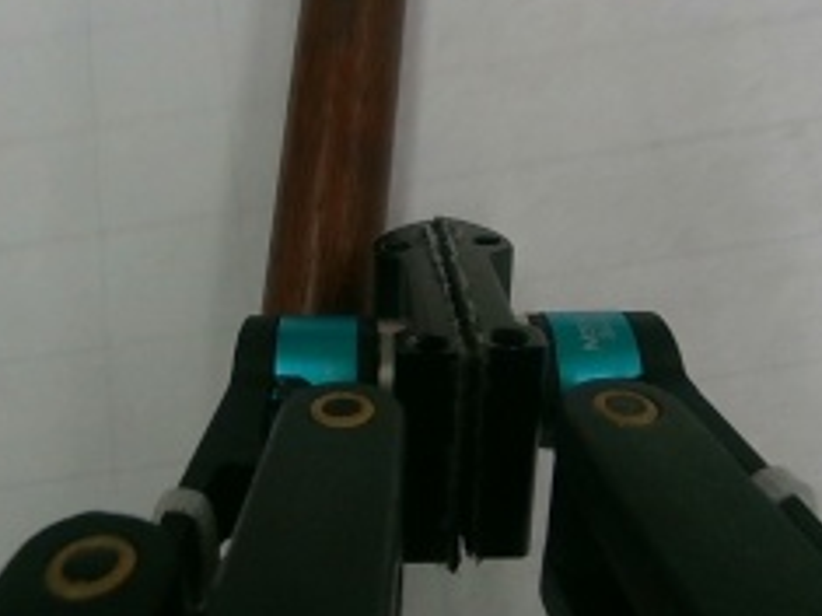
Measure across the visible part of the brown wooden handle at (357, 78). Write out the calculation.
Physical size ≈ 1.6 cm
Endpoints: (296, 71), (396, 84)
Size in the image = √((396 - 296)² + (84 - 71)²) = 101 px
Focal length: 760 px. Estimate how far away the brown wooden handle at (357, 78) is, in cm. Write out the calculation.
Depth = focal length · physical size / size in the image = 760 · 1.6 / 101 = 12.0 cm
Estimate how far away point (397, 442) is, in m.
0.06
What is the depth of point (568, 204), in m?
0.12
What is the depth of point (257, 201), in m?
0.13
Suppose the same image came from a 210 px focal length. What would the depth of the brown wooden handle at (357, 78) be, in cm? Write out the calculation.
Depth = focal length · physical size / size in the image = 210 · 1.6 / 101 = 3.3 cm
